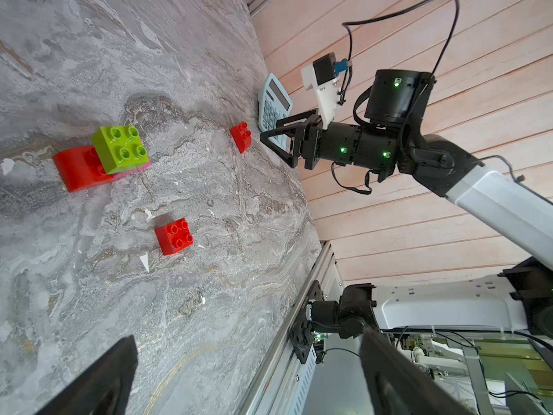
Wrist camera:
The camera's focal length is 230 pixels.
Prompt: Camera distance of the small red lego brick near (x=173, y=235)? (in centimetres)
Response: 26.2 centimeters.

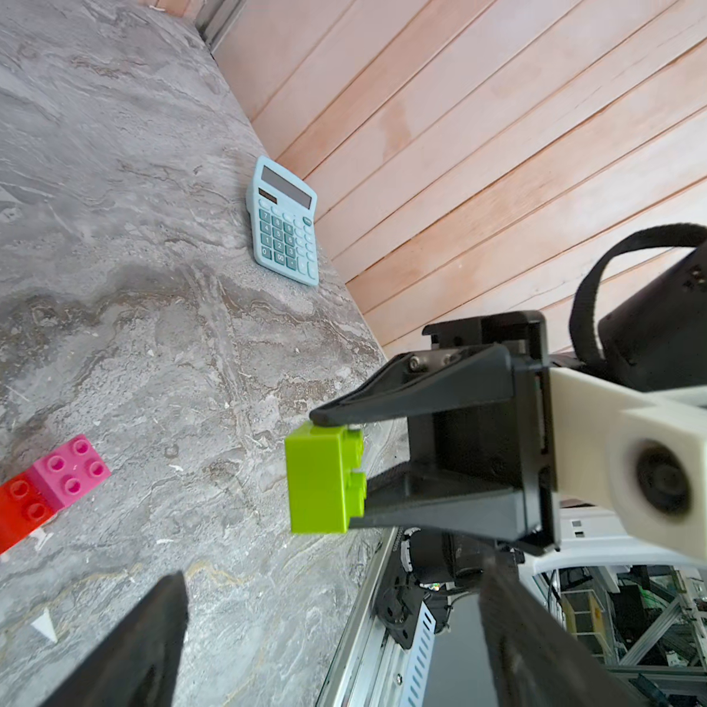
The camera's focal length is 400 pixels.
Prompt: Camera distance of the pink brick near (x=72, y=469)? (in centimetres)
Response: 24.5 centimeters.

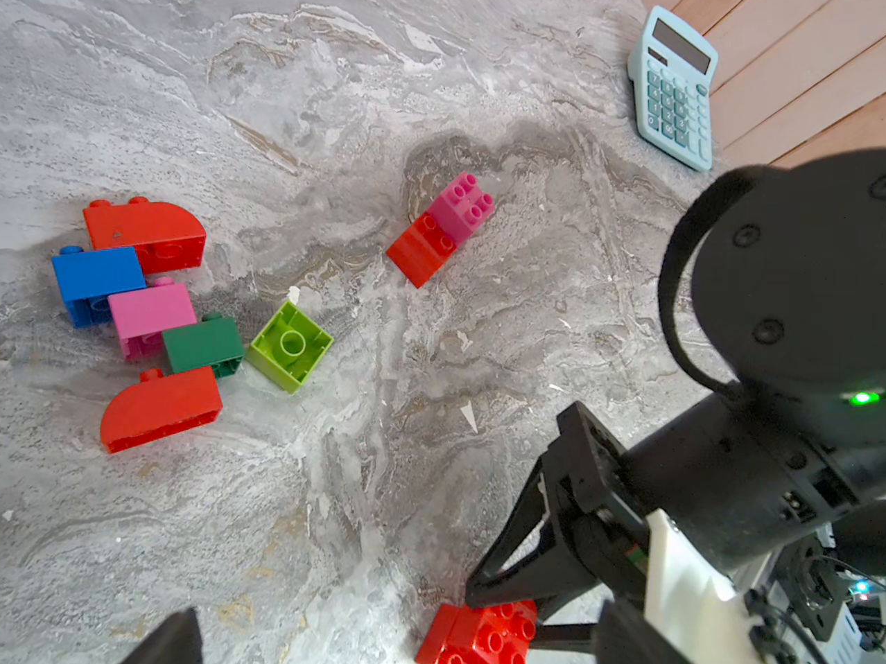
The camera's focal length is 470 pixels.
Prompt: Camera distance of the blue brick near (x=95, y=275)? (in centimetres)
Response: 19.7 centimeters.

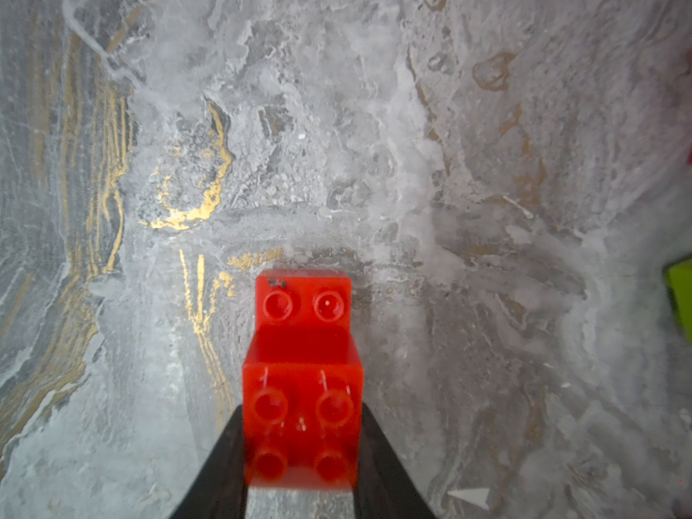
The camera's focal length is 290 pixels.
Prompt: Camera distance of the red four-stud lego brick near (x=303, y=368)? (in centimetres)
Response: 7.7 centimeters.

